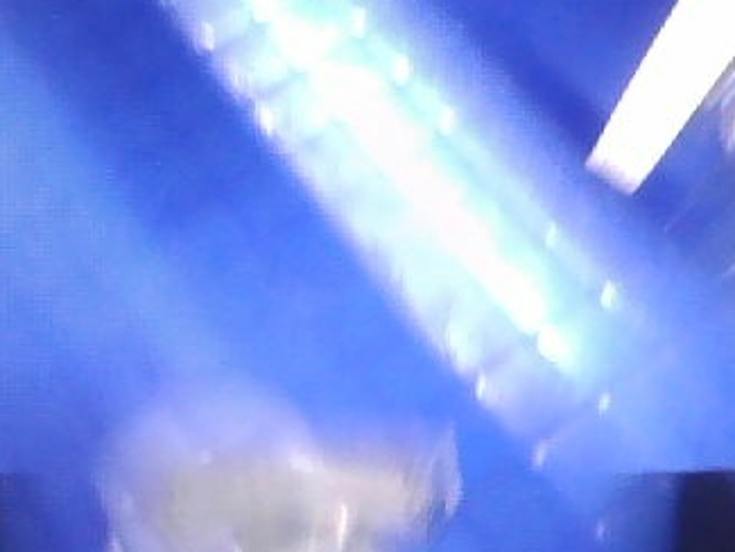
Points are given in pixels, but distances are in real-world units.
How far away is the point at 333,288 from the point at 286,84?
0.068m

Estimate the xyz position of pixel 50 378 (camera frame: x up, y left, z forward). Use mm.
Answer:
(-27, 82, 289)

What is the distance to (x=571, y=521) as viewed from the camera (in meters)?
0.293

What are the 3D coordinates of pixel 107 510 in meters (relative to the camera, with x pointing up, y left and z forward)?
(-0.058, 0.065, 0.281)

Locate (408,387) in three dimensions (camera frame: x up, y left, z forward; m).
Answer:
(-0.030, -0.011, 0.301)

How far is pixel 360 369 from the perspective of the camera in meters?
0.301

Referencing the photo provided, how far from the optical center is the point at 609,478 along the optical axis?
29.9 centimetres

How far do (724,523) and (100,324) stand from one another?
220mm

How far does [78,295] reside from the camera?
0.298 metres

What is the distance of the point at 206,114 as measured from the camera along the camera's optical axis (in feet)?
1.068

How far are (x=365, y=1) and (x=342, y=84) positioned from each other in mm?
32

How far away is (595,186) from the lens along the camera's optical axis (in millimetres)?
332

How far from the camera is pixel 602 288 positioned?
0.320m

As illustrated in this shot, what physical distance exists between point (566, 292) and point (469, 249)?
0.029 meters

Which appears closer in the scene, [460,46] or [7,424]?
[7,424]

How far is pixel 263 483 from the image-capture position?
11.34 inches

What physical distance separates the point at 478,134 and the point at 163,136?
0.093 meters

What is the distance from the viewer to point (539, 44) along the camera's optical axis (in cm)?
35.0

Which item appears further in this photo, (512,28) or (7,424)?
(512,28)
